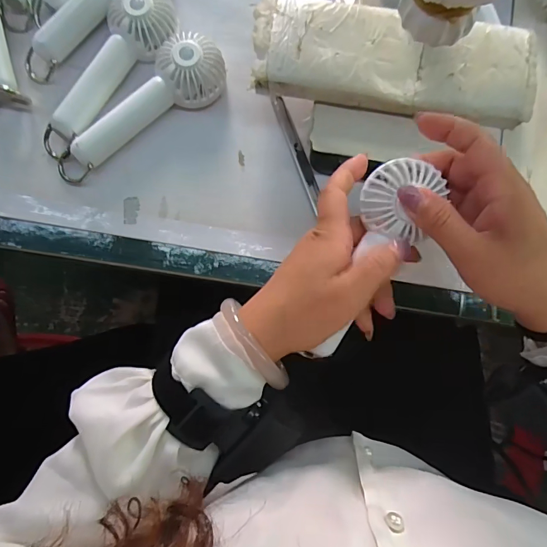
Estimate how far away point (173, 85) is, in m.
0.314
